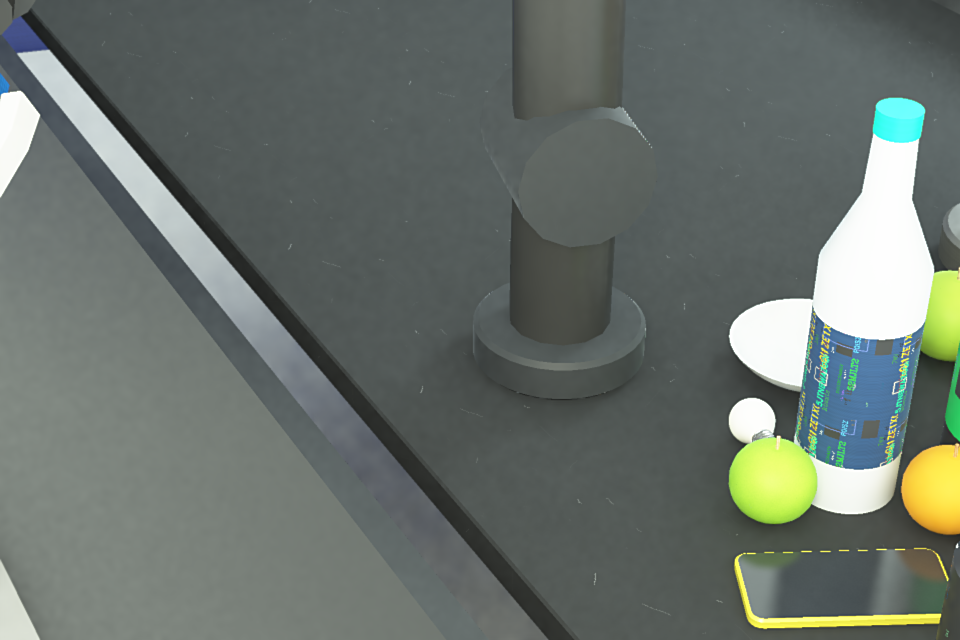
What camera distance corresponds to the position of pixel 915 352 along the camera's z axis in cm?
115.3

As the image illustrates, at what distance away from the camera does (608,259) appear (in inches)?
51.55

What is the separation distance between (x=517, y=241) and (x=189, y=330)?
0.870 feet

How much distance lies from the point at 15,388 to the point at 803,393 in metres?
1.027

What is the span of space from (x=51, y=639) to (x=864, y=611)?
1339 mm

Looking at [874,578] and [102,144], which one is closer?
[874,578]

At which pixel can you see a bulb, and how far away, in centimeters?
(752,420), 125.8 centimeters

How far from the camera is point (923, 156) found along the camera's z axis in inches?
65.86

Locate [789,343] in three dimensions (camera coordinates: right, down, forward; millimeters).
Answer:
(253, 19, 1388)

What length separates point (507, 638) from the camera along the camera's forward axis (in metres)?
2.268

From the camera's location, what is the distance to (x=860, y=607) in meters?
1.119

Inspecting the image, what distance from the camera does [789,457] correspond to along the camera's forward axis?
1176mm

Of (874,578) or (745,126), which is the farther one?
(745,126)

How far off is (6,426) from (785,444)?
1.146 m

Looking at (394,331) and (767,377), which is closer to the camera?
(767,377)

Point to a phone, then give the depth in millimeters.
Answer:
[841,587], 1136 millimeters

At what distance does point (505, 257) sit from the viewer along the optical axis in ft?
4.942

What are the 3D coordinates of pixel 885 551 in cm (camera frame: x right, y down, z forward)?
(27.8, 15.9, 116.6)

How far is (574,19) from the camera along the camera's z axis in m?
1.178
